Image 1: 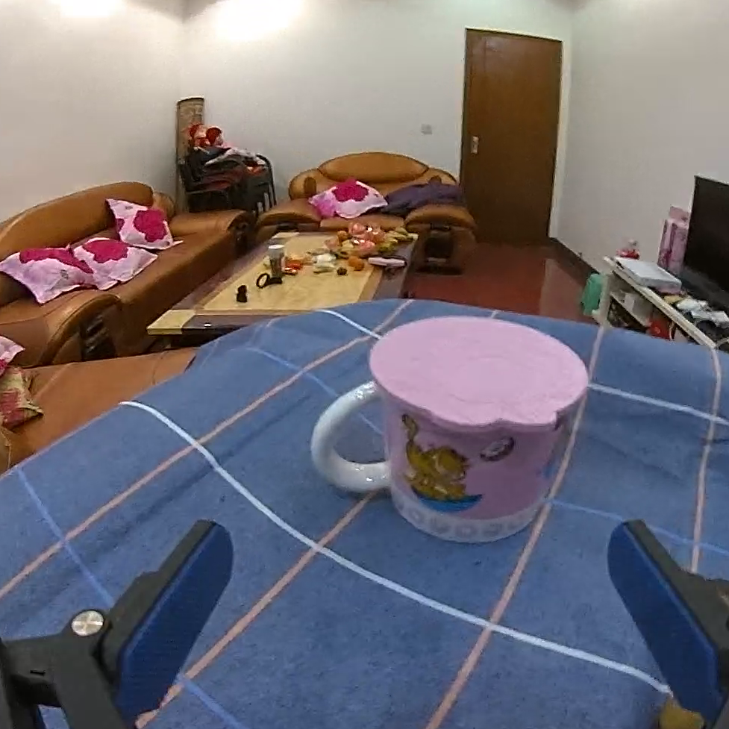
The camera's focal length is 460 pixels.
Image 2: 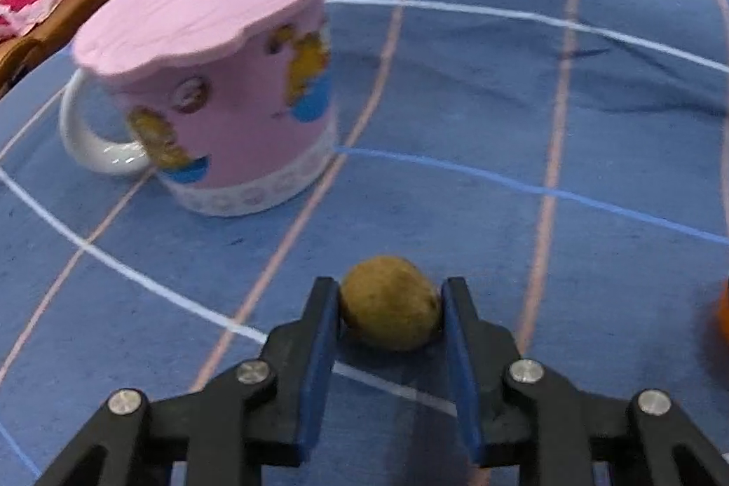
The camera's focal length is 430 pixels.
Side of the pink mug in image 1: right.
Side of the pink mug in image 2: left.
